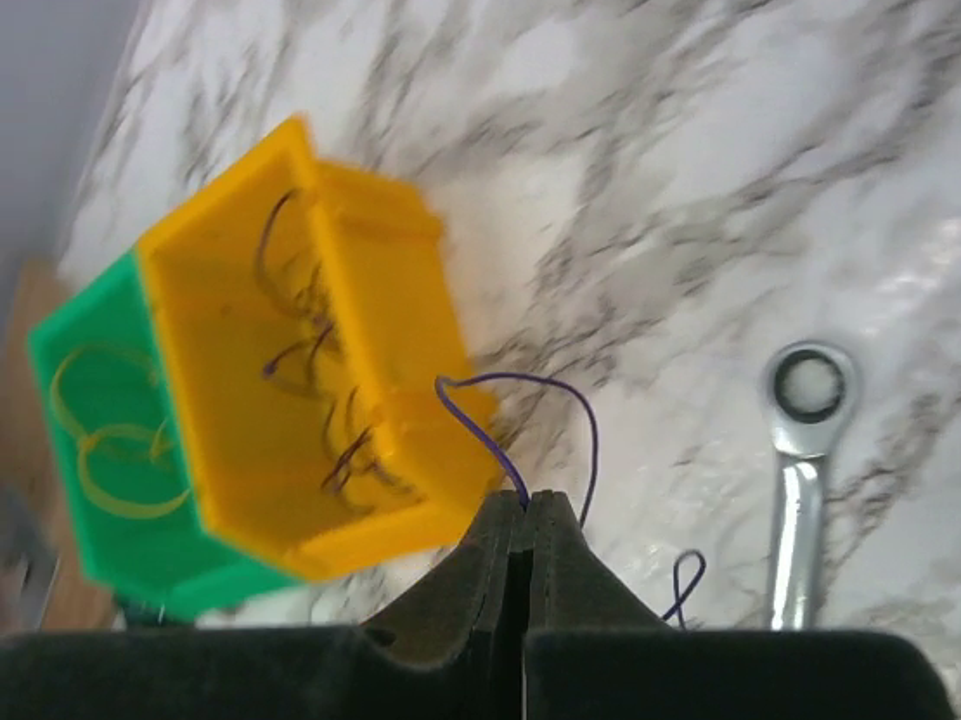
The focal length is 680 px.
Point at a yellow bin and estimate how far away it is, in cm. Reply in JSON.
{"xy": [305, 326], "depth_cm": 36.7}
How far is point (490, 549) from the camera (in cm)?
10.5
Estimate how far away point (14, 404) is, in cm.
53.5
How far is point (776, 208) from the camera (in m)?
0.248
